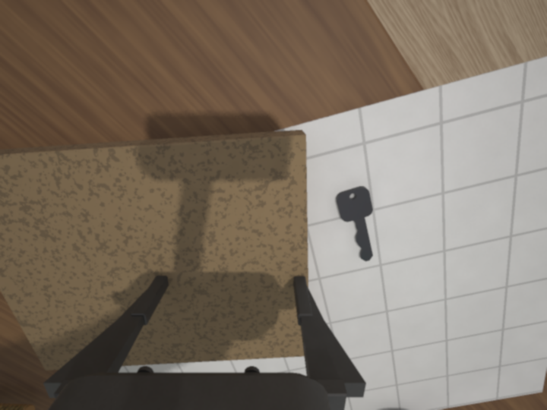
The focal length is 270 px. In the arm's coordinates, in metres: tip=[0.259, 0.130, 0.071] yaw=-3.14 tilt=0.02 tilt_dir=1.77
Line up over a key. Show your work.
Key: at (357, 215)
Spot straight below the gripper: (231, 280)
Error right in the image ≈ 0.075 m
Error up in the image ≈ 0.034 m
Image right, in the arm's axes = (cos(yaw), sin(yaw)) = (cos(-3.14), sin(-3.14)) = (-1.000, -0.002)
Image up, in the arm's axes = (-sin(yaw), cos(yaw)) = (0.002, -1.000)
Move = error right × image right + error up × image up = 0.075 × (-1.000, -0.002) + 0.034 × (0.002, -1.000) = (-0.075, -0.034) m
New position = tip + move = (0.259, 0.130) + (-0.075, -0.034) = (0.184, 0.096) m
Length of the move = √((-0.075)² + (-0.034)²) = 0.082 m
Lined up to begin with (within 0.02 m)? 0.082 ≥ 0.02, so no
